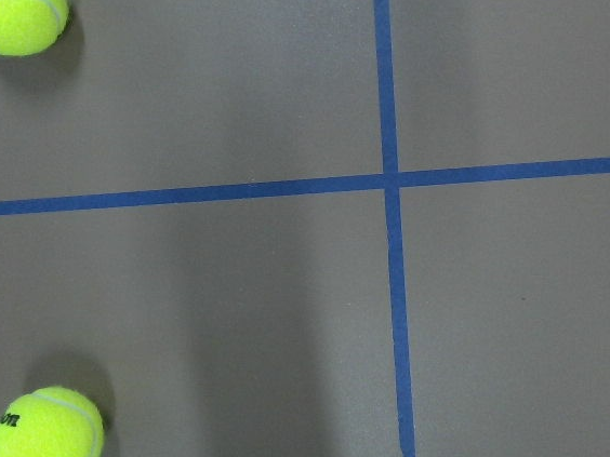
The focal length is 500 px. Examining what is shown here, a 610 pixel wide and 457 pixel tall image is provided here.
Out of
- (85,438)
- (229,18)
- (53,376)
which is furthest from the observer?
(53,376)

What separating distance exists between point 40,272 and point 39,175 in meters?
0.070

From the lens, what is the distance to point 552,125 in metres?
0.324

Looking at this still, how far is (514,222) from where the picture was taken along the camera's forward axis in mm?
329

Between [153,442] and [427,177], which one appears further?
[153,442]

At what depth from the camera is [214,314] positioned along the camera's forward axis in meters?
0.353

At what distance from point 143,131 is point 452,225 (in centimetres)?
22.3

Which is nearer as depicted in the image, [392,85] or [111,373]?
[392,85]

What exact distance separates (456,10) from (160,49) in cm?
20.3

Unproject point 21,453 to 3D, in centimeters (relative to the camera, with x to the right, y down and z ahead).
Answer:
(-16.8, 13.3, 29.9)

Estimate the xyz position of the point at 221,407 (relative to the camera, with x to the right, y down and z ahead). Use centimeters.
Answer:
(-5.9, 12.7, 35.5)

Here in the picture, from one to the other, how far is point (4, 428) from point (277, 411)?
0.169 m

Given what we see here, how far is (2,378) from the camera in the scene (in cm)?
37.0

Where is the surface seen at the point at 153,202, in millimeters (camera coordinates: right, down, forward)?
(-107, -18, 353)

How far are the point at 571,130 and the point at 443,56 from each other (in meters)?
0.097

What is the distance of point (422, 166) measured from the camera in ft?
1.094

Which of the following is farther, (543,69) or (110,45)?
(110,45)

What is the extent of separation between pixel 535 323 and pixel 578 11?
20.7 centimetres

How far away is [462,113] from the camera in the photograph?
1.079 feet

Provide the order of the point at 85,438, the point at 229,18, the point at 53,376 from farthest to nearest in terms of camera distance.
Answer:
the point at 53,376
the point at 229,18
the point at 85,438

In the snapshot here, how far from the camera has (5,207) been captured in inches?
14.33

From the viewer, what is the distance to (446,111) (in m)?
0.330

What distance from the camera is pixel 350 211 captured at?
1.114ft
